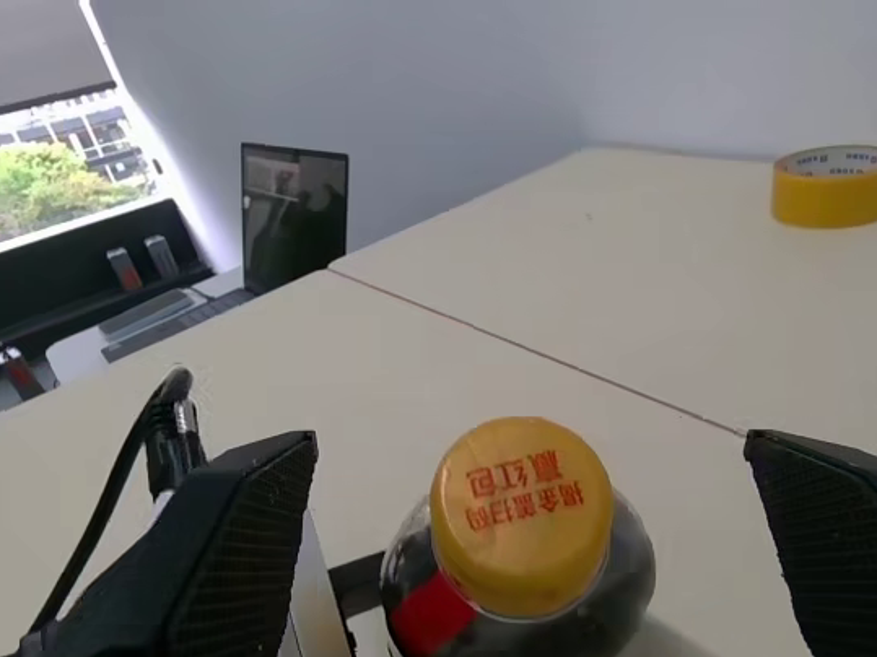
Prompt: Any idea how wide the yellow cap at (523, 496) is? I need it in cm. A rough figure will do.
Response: I'd estimate 3 cm.

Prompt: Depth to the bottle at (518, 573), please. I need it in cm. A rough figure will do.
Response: Roughly 12 cm.

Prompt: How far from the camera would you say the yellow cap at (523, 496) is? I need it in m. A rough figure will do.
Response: I'd estimate 0.12 m.

